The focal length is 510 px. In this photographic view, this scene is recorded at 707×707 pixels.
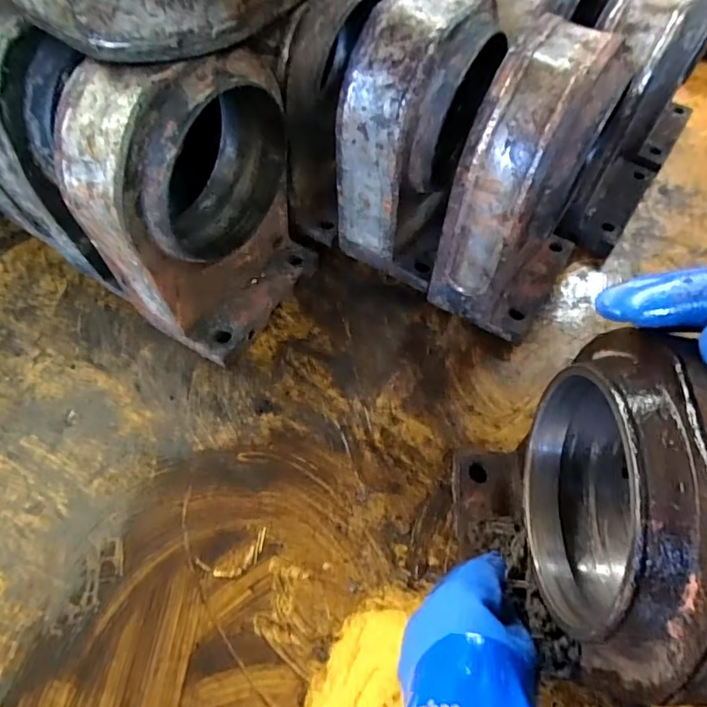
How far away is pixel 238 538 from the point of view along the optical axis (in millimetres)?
514

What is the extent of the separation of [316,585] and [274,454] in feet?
0.471

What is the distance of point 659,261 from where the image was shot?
790 millimetres

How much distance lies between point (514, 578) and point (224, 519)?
0.946 feet

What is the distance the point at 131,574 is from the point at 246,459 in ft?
0.502

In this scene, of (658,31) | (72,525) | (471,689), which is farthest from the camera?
(658,31)

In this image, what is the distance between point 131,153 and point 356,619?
1.492ft

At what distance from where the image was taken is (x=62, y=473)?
543mm

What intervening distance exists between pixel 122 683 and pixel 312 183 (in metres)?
0.607

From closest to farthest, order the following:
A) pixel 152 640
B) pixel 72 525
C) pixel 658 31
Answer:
pixel 152 640, pixel 72 525, pixel 658 31

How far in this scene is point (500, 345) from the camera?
0.664m

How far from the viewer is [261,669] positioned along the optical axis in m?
0.455

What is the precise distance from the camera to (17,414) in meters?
0.581

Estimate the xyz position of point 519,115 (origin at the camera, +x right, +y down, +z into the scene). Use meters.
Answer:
(0.152, -0.218, 0.467)

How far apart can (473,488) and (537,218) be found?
28.5 centimetres

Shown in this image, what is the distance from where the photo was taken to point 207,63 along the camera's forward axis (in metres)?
0.429

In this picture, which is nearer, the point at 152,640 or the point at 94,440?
the point at 152,640

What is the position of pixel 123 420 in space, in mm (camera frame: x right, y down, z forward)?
(-261, 76, 580)

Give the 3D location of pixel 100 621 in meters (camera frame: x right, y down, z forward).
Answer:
(-0.233, 0.246, 0.470)

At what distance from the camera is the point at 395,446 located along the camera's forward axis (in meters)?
0.575

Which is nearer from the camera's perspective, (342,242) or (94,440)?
(94,440)

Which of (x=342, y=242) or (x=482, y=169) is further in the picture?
(x=342, y=242)

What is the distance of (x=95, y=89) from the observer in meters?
0.411
